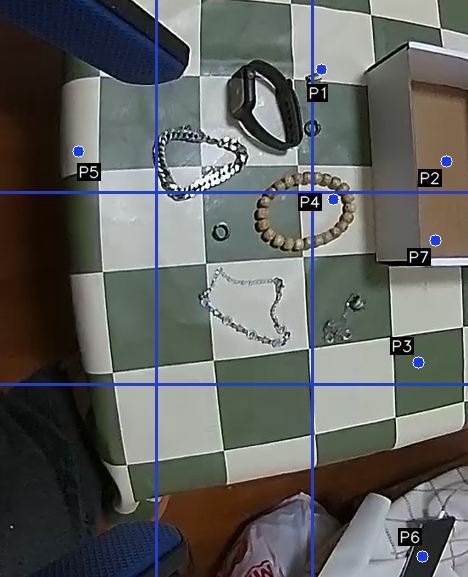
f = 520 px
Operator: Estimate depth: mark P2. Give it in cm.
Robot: Approx. 45.7 cm
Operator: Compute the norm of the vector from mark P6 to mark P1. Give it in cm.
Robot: Approx. 75.1 cm
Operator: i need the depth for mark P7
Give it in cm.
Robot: Approx. 45.7 cm
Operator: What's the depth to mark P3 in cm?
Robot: Approx. 46.0 cm
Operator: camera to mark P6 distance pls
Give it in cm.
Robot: Approx. 74.8 cm
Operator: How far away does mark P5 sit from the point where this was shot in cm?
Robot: Approx. 38.6 cm
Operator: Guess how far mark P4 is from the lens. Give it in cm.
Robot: Approx. 43.4 cm
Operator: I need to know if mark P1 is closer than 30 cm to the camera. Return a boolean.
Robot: False
